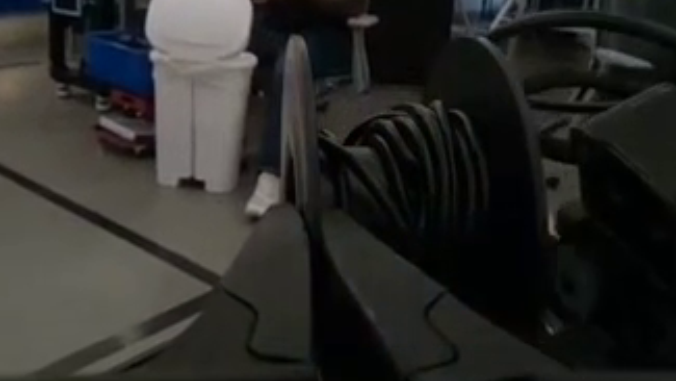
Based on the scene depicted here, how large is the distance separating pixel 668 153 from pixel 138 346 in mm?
1790

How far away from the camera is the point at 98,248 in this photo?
232.0 cm

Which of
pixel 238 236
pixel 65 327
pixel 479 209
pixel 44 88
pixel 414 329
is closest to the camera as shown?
pixel 414 329

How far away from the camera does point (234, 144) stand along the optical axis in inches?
112.44

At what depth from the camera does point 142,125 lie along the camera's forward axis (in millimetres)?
3245

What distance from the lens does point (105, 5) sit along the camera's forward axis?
3585 millimetres

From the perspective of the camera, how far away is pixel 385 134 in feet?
0.463

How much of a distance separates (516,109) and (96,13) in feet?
12.703

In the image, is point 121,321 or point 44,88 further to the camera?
point 44,88

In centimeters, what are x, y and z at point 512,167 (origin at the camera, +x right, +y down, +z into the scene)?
(3.4, -0.5, 13.8)

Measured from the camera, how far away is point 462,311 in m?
0.074

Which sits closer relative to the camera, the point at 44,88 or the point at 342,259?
the point at 342,259

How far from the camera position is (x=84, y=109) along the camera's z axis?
3.957 meters

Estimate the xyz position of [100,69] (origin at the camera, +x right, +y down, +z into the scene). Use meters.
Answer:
(-1.236, -0.624, 3.352)

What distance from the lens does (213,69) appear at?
265.9 cm

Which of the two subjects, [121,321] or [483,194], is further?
[121,321]

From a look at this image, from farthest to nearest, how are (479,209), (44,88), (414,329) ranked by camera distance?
1. (44,88)
2. (479,209)
3. (414,329)

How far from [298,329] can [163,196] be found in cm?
286.5

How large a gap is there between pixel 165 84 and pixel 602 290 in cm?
270.5

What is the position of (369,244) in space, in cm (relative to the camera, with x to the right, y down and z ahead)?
(0.4, 0.7, 9.2)

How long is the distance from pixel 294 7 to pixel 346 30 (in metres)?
0.285

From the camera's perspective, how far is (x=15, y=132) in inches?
133.81
